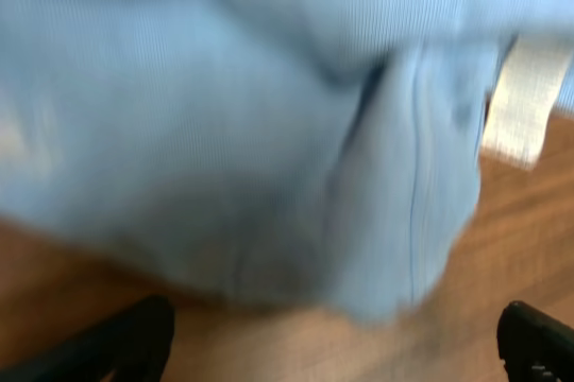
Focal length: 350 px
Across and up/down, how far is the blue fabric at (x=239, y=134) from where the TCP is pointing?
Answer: Shift it 0.031 m to the left and 0.041 m up.
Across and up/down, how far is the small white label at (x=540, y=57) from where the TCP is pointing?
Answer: Shift it 0.077 m to the right and 0.061 m up.
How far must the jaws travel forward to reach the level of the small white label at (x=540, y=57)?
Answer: 0.069 m forward.
